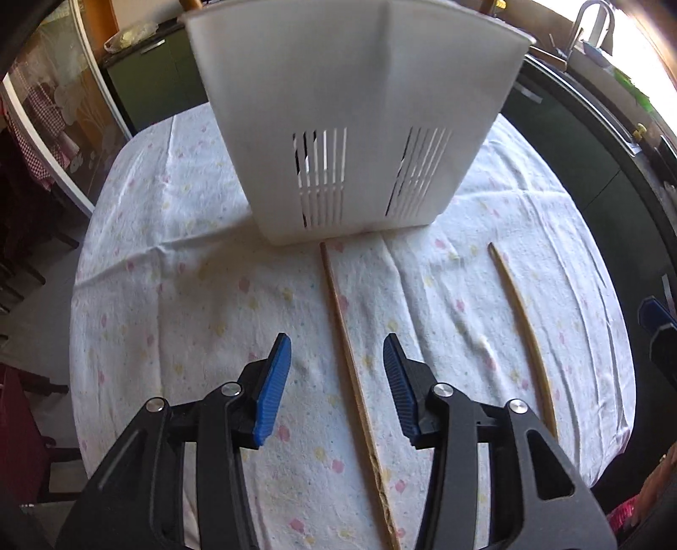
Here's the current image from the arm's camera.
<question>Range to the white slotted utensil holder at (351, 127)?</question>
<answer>9.8 cm</answer>
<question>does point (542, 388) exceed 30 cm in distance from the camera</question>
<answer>No</answer>
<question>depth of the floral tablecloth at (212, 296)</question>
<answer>16.7 cm</answer>
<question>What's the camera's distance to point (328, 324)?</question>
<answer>16.1 cm</answer>
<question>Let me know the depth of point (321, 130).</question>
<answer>9.8 cm</answer>
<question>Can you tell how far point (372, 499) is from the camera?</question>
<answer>11.6 cm</answer>
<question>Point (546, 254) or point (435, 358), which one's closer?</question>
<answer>Point (435, 358)</answer>
